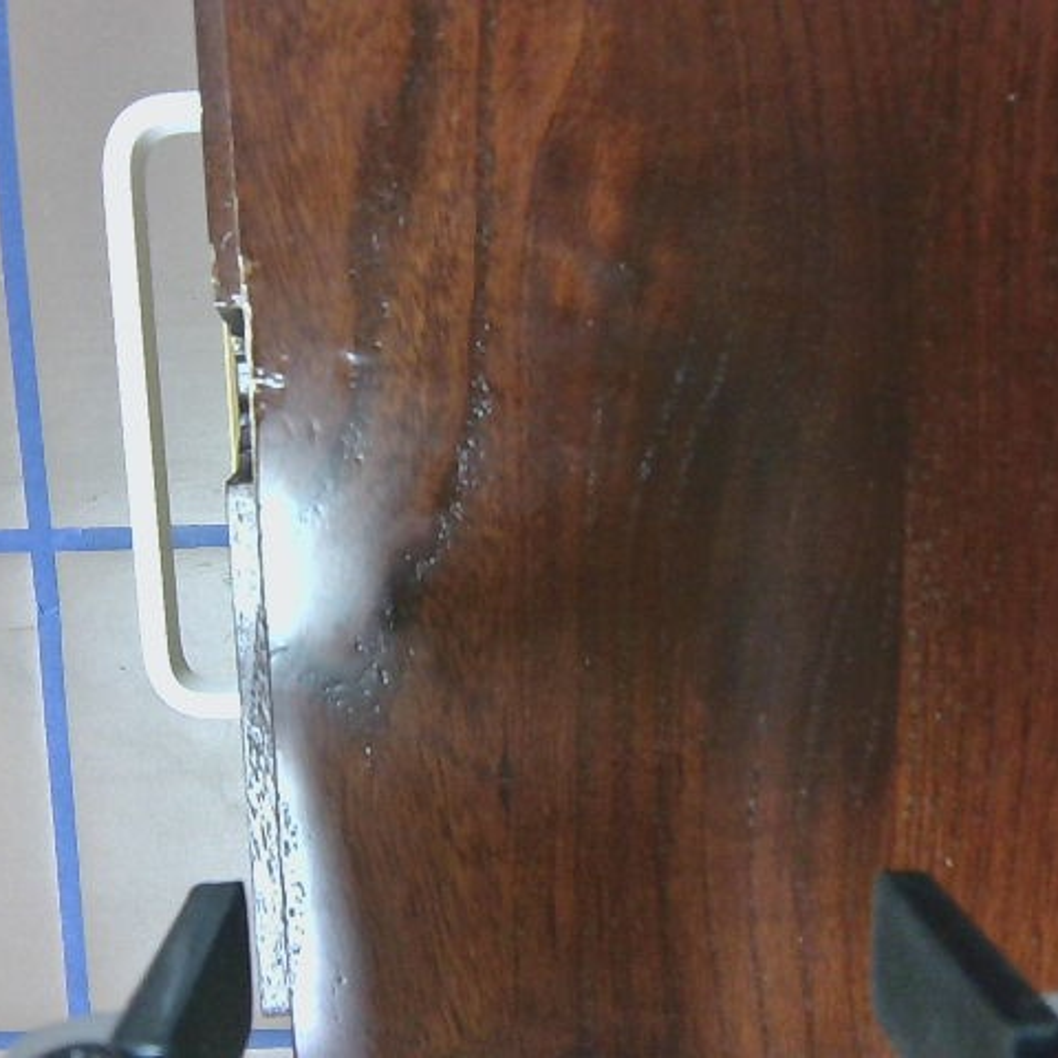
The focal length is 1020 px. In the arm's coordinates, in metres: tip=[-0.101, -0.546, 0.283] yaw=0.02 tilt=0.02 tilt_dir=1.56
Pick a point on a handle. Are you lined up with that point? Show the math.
Handle: pixel (148, 395)
Where the gripper would land: (529, 751)
Error right in the image ≈ -0.100 m
Error up in the image ≈ 0.085 m
Image right, in the arm's axes = (cos(yaw), sin(yaw)) = (cos(0.02), sin(0.02)) = (1.000, 0.020)
Image up, in the arm's axes = (-sin(yaw), cos(yaw)) = (-0.020, 1.000)
Move = error right * image right + error up * image up = -0.100 * (1.000, 0.020) + 0.085 * (-0.020, 1.000) = (-0.102, 0.083) m
New position = tip + move = (-0.101, -0.546) + (-0.102, 0.083) = (-0.203, -0.463) m
Distance to move = sqrt((-0.102)^2 + 0.083^2) = 0.132 m
Lined up (within 0.02 m)? 0.132 >= 0.02, so no
